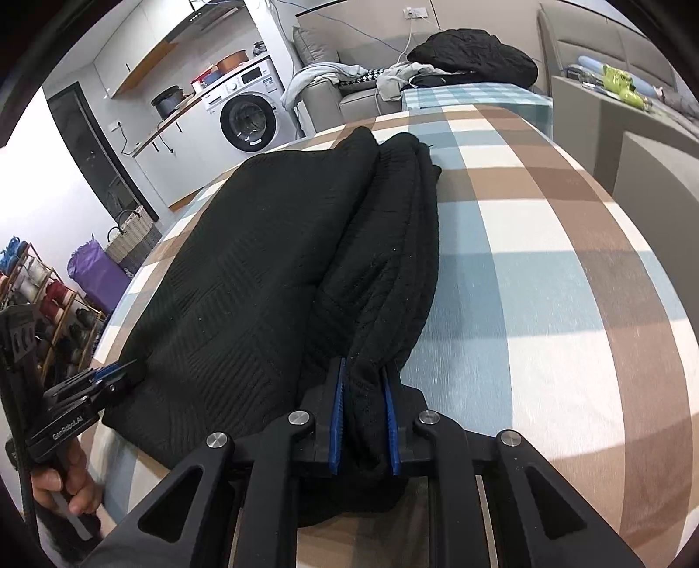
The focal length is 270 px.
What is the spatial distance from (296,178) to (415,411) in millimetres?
291

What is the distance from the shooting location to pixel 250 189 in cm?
31.0

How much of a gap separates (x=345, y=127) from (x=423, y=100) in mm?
773

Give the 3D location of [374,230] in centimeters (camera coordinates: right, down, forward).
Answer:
(1.1, -5.1, 18.5)

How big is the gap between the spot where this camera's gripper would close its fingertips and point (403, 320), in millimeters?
37

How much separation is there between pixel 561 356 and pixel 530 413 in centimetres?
3.7

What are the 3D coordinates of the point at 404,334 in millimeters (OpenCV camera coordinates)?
(24, 17, 140)

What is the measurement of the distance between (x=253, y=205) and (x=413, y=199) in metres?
0.19

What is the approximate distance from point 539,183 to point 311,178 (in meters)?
0.24

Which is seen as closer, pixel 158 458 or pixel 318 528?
pixel 318 528

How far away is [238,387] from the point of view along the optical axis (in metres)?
0.14

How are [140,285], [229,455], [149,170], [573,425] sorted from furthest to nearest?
[149,170] > [140,285] > [573,425] > [229,455]

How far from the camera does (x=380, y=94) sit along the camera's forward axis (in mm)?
1296

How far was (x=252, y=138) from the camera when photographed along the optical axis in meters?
1.78

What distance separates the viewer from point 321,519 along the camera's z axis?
99mm

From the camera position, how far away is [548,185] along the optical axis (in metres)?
0.19

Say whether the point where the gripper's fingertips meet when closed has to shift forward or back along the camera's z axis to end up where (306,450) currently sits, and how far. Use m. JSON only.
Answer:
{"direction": "back", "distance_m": 0.061}

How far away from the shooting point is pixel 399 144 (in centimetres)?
25.4

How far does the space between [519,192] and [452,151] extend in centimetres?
11.8

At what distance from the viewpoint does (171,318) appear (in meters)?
0.21

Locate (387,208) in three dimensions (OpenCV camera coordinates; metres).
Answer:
(0.022, -0.073, 0.198)

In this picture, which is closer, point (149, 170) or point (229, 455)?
point (229, 455)

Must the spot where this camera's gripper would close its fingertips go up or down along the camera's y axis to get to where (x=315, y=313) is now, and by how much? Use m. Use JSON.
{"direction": "up", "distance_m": 0.030}

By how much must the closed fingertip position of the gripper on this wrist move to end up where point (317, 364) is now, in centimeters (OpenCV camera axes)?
(-2.4, -0.3, 1.3)

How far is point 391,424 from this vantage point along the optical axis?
80 millimetres

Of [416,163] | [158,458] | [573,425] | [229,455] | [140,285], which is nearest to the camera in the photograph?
[229,455]

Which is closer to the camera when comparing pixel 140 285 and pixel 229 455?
pixel 229 455
